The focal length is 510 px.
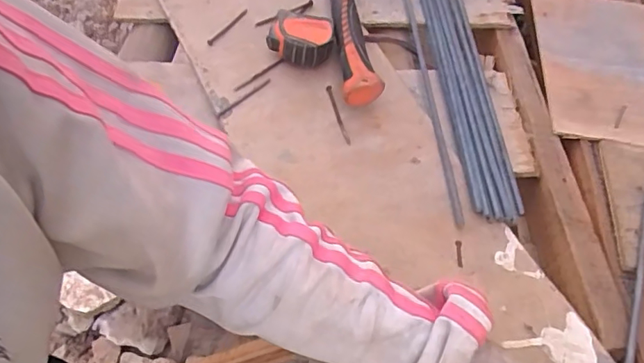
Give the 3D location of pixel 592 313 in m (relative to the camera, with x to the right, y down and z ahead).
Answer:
(0.234, 0.114, 0.453)

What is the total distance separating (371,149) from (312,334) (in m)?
0.225

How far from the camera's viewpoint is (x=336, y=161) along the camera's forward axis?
512 millimetres

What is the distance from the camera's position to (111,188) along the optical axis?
26.6 centimetres

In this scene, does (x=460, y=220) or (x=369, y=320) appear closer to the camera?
(x=369, y=320)

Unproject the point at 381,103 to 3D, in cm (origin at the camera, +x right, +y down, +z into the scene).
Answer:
(6.4, -8.5, 55.7)

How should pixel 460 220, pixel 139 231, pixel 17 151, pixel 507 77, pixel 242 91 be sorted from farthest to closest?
pixel 507 77 > pixel 242 91 > pixel 460 220 > pixel 139 231 > pixel 17 151

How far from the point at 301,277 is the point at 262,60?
0.307 metres

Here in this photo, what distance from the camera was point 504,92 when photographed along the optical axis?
59.3cm

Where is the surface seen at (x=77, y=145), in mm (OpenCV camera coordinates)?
(-120, -18, 250)

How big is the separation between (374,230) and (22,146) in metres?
0.314

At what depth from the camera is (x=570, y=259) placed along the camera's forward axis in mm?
486

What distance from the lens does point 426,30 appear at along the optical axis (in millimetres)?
628

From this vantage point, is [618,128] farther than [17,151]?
Yes

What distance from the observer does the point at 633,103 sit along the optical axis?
0.585 m

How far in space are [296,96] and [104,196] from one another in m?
0.319

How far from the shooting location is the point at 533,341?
1.413 feet

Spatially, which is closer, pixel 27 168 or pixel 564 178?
pixel 27 168

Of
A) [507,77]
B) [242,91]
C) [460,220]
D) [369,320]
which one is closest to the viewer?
[369,320]

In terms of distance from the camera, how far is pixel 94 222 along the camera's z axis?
0.269 m

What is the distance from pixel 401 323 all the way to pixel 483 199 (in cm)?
19.8

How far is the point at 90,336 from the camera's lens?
1.324 metres

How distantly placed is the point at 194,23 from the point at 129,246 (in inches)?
15.01
